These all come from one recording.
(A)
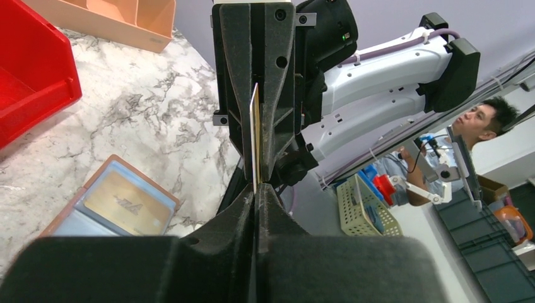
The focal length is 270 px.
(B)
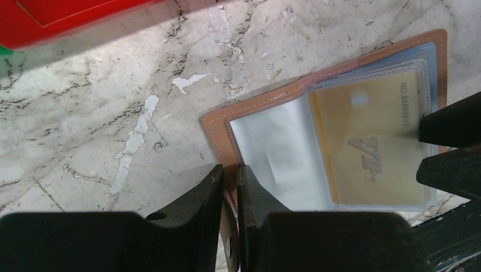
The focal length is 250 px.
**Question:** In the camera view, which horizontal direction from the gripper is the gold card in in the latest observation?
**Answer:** Right

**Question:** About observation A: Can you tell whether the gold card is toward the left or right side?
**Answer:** Left

